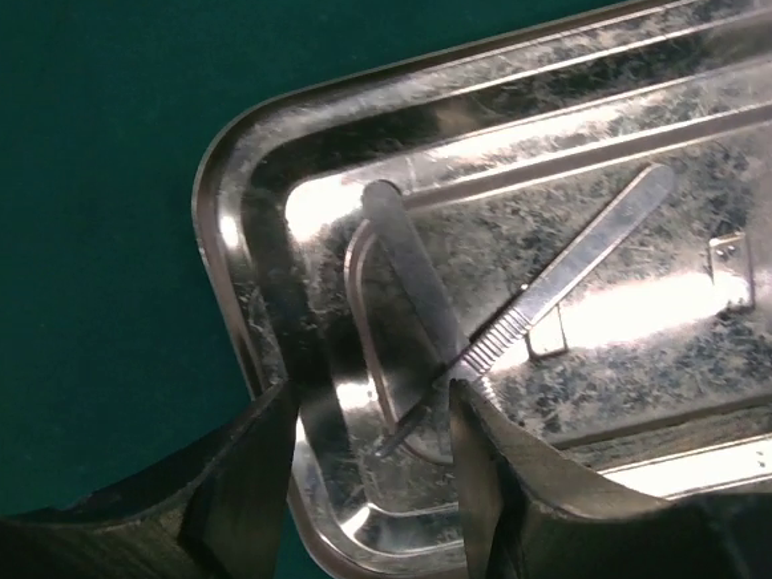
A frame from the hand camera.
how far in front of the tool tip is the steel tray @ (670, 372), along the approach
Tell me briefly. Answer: Estimated 1.3 centimetres.
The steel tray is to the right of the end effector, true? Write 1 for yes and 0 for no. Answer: 1
